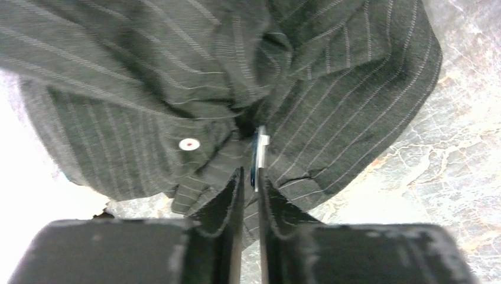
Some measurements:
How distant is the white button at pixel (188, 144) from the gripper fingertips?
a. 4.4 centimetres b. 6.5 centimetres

a

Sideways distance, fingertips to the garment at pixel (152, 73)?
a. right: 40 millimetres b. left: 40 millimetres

b

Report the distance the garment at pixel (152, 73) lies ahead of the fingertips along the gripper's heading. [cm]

0.8 centimetres

